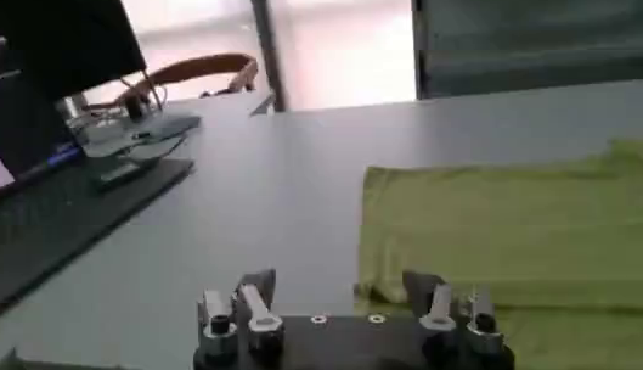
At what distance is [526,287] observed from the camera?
0.307 m

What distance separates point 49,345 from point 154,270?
10.5 cm

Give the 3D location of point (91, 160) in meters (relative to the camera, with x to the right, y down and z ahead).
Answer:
(-0.407, -0.044, 0.701)

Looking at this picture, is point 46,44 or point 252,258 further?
point 46,44

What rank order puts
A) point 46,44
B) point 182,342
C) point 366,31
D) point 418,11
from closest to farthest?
point 182,342
point 46,44
point 418,11
point 366,31

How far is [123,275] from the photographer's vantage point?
1.331 ft

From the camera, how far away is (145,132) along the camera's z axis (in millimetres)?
828

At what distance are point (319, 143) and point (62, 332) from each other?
0.418 metres

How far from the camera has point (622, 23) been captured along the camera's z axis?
4.176 feet

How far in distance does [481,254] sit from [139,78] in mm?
2141

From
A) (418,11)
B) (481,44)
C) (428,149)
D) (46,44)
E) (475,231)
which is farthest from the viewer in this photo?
(481,44)

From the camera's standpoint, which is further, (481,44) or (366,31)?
(366,31)

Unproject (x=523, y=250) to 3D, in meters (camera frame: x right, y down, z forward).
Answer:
(0.173, 0.056, 0.345)

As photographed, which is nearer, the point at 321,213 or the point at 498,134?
the point at 321,213

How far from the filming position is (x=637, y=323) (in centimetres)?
26.9

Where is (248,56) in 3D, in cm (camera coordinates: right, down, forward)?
(-33.3, -58.6, 182.2)

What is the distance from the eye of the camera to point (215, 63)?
74.72 inches

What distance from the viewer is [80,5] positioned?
905 mm

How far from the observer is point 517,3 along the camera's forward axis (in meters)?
1.416

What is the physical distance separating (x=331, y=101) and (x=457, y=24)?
69.0cm

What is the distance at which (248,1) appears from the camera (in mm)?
1831

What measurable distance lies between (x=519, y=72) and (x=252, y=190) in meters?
1.313

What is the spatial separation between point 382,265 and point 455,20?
1387mm
